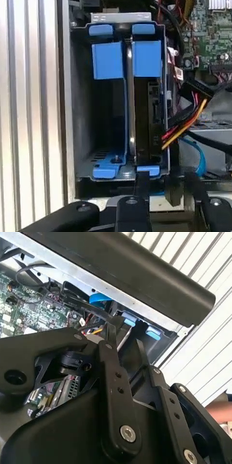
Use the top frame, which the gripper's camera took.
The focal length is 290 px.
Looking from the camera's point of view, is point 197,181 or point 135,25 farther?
point 135,25

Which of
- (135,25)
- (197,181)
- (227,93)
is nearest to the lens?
(197,181)

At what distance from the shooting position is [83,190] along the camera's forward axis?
0.704ft

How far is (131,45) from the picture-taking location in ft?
0.69

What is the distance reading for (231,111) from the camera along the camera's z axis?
0.35 meters

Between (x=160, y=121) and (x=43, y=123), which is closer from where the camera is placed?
(x=160, y=121)

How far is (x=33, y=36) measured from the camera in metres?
0.38

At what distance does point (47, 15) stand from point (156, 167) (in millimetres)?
262

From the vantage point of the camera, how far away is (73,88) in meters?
0.22

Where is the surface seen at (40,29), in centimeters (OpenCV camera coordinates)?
(-9.6, -11.3, 37.8)

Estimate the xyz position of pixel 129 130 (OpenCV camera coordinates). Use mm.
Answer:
(11, 12, 234)

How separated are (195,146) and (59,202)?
0.23m

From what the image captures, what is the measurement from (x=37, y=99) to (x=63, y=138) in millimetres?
189

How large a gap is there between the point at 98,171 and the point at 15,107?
0.714 ft

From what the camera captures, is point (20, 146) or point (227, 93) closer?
point (227, 93)

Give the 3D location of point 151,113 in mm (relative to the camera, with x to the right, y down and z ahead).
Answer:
(27, -2, 216)

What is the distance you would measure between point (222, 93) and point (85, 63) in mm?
188

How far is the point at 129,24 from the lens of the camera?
0.21 m

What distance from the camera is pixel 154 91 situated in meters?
0.21

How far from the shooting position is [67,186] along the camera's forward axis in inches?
8.36

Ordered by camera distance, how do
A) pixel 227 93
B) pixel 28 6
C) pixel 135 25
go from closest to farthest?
1. pixel 135 25
2. pixel 227 93
3. pixel 28 6

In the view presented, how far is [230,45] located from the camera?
33.0 cm

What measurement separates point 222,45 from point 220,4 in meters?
0.05
